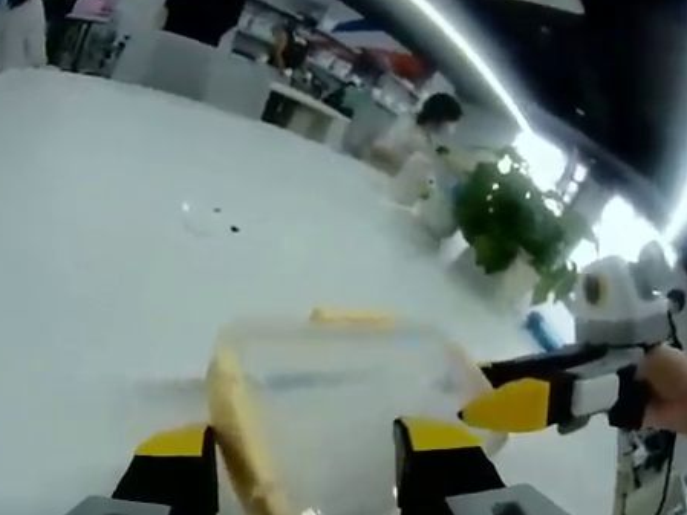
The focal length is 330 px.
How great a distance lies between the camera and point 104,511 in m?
0.039

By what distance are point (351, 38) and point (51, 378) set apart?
541.8 centimetres

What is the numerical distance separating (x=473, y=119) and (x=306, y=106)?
3.398 meters

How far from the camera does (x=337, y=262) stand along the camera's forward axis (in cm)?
38.6

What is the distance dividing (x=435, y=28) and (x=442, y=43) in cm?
35.3

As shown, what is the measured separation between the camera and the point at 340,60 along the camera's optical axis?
14.108 ft

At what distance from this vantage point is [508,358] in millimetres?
454

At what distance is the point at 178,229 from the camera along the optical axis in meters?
0.267

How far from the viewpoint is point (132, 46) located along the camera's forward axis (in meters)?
0.538

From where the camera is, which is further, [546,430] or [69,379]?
[546,430]

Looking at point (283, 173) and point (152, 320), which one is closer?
point (152, 320)

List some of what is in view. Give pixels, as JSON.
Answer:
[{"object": "white table", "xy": [6, 289]}, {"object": "container", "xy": [335, 427]}]

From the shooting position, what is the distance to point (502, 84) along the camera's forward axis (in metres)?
3.874

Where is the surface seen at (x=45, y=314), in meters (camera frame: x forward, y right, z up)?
(0.129, -0.174, -0.031)

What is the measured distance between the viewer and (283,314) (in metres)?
0.258

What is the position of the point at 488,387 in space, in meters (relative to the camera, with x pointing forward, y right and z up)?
(0.203, 0.107, -0.090)

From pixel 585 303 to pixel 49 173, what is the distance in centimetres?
49.3

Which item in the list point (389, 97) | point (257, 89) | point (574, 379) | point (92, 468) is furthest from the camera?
point (389, 97)
